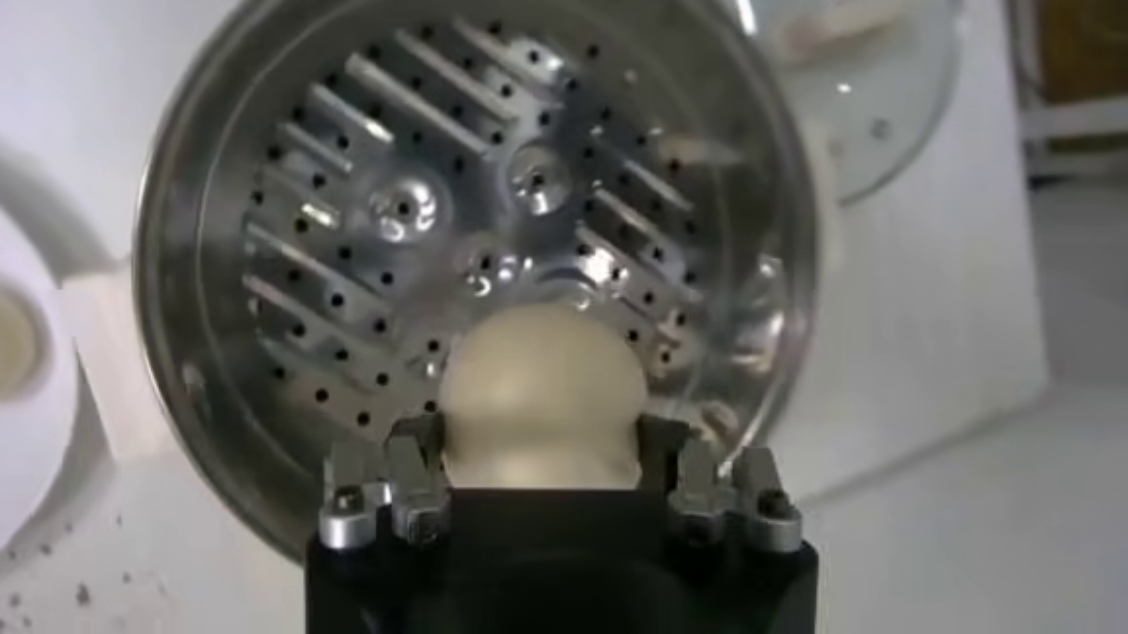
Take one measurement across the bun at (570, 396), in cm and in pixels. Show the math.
Physical span: about 7.5 cm
Edges: (441, 396), (647, 396)
Span in the image = 647 - 441 = 206 px
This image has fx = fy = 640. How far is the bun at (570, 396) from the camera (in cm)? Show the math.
Depth = focal length * physical span / span in the image = 640 * 7.5 / 206 = 23.3 cm
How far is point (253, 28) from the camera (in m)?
0.244
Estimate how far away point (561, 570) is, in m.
0.135
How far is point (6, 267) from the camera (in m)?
0.398
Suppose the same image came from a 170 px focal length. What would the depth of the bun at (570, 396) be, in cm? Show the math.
Depth = focal length * physical span / span in the image = 170 * 7.5 / 206 = 6.2 cm
